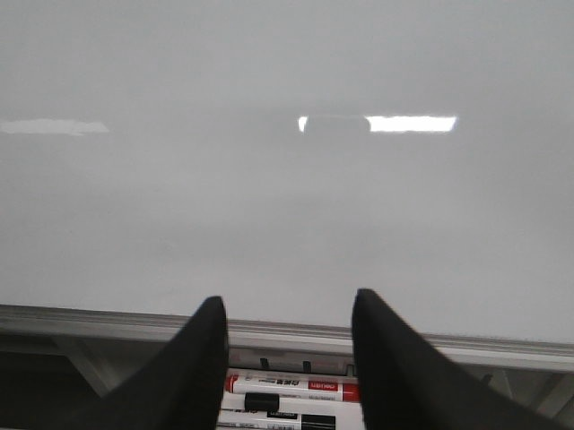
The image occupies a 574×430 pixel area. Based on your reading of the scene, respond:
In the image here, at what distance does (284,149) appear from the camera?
0.271 meters

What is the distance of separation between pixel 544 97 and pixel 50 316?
350 millimetres

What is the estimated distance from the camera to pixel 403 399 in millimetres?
76

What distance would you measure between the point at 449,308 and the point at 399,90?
0.462 feet

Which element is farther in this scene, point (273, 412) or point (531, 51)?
point (273, 412)

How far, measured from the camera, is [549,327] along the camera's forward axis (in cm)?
27.8

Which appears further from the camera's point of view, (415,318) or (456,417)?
(415,318)

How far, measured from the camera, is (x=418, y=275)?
0.279 metres

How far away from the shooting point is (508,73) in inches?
9.66

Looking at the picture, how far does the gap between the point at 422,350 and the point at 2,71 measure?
311 millimetres

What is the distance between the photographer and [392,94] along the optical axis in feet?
0.840

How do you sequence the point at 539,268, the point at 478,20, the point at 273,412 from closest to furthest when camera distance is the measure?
the point at 478,20 < the point at 539,268 < the point at 273,412

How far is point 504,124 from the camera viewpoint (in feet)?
0.827

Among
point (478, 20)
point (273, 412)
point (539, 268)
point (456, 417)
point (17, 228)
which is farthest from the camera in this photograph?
point (273, 412)

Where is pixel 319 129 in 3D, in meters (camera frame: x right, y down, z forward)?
(0.018, -0.046, 0.266)

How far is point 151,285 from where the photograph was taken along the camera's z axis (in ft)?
1.001

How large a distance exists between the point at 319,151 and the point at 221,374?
184 mm

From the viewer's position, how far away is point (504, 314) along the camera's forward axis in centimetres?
27.8

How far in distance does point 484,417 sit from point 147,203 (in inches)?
10.27

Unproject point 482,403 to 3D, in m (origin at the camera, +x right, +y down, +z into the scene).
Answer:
(0.029, 0.030, 0.067)

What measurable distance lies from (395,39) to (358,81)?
30 millimetres

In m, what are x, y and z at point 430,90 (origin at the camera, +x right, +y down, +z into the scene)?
(0.080, -0.066, 0.253)

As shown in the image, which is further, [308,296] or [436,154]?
[308,296]
